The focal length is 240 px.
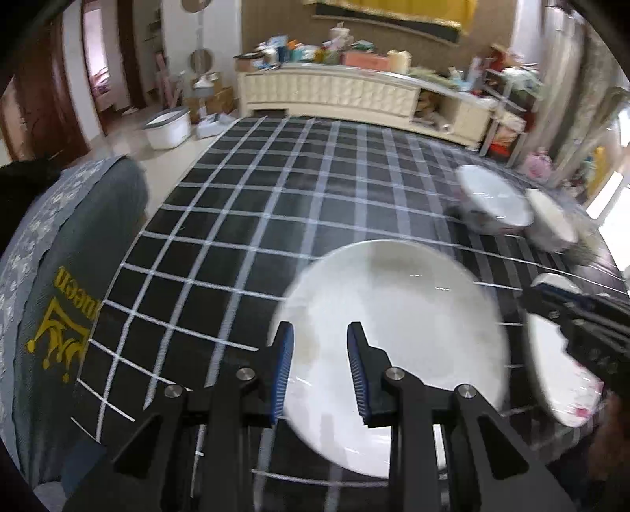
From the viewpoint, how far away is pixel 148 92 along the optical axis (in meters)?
1.921

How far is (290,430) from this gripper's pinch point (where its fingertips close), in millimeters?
82

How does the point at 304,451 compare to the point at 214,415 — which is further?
the point at 304,451

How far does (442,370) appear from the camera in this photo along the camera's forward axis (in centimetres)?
16.0

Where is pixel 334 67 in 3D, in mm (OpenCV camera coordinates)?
(98, -1170, 1081)

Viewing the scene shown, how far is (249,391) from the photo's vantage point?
0.069 meters

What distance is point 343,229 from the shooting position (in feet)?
0.813

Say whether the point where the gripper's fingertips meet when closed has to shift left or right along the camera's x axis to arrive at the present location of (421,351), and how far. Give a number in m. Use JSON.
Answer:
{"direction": "right", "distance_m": 0.083}

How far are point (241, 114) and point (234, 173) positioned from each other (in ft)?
4.877

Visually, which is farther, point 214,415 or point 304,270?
point 304,270

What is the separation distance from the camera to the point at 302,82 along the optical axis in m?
1.188

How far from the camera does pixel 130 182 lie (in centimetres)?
40.1

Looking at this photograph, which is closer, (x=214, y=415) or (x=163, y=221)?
(x=214, y=415)

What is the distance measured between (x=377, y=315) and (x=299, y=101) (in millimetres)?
1579

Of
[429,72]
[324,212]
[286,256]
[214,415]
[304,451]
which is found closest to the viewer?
[214,415]

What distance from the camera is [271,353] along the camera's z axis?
0.298 ft

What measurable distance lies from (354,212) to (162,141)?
4.865 feet

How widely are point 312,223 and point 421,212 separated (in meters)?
0.137

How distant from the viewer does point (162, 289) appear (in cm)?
19.3

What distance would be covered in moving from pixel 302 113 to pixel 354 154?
1.325 metres

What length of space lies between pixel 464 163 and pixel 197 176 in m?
0.470

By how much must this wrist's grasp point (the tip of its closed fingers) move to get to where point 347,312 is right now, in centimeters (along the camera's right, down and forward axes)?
(2.2, 0.2, 5.2)

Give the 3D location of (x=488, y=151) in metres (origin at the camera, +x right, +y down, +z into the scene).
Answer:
(1.269, -0.843, 1.327)

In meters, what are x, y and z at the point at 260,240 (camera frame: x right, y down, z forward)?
(-0.058, -0.024, 0.233)

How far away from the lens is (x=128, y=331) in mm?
163

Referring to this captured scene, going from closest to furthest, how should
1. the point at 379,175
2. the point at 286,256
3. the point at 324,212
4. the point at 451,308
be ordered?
1. the point at 451,308
2. the point at 286,256
3. the point at 324,212
4. the point at 379,175

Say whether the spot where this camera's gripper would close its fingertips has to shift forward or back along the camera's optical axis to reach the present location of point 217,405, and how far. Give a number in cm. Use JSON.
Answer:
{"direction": "back", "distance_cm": 7.1}
